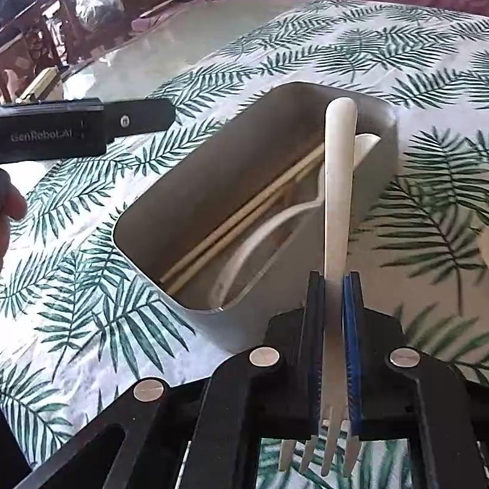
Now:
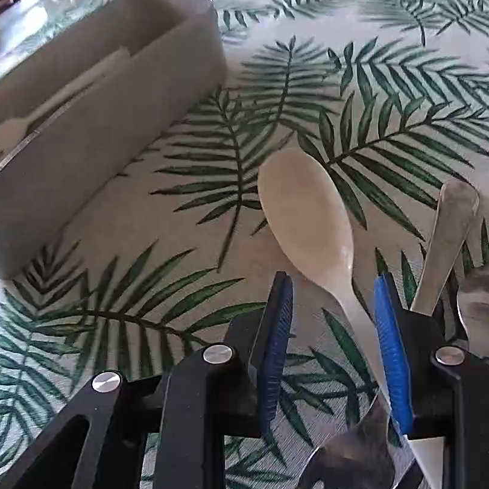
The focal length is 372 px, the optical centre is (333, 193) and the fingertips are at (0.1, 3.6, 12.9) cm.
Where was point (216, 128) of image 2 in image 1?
[411, 210]
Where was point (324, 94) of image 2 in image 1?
[481, 178]
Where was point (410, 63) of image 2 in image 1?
out of view
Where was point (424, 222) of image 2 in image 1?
out of view
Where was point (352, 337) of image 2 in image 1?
out of view
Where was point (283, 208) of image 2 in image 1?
out of view
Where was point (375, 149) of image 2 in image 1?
out of view
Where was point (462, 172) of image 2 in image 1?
out of view
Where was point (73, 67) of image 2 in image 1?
[237, 157]
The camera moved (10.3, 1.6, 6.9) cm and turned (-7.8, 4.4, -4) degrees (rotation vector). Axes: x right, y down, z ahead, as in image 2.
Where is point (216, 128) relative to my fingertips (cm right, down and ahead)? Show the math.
Match in image 1: (411, 210)
Lens distortion: small
Without the rotation = (411, 210) rotated by (7.8, -4.4, 4) degrees = (382, 164)
Parallax in x = 382 − 216 = 166 px
Pixels from centre = 382 − 333 = 49 px
Depth = (focal length × move right − pixels from centre × move ahead) ÷ parallax = (372 × 10.3 − 49 × 6.9) ÷ 166 = (3831.6 − 338.1) ÷ 166 = 3493.5 ÷ 166 = 21.0 cm
Right of the camera ≈ -6.9 cm
Down from the camera ≈ -3.9 cm
From the fingertips = (right, down, depth) − fingertips = (-6.9, -3.9, 21.0) − (0.1, 3.6, 12.9) = (-7.0, -7.5, 8.1) cm
If I closed now, would that point be between the fingertips? no
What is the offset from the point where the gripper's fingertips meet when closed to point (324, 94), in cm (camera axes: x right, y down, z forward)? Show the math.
Match in image 1: (481, 178)
Lens distortion: too large to triangulate
Estimated depth ≈ 21.6 cm
Right of the camera ≈ -0.5 cm
Down from the camera ≈ -5.9 cm
From the fingertips = (right, down, depth) − fingertips = (-0.5, -5.9, 21.6) − (0.1, 3.6, 12.9) = (-0.6, -9.5, 8.7) cm
If I closed now, would that point be between the fingertips? no
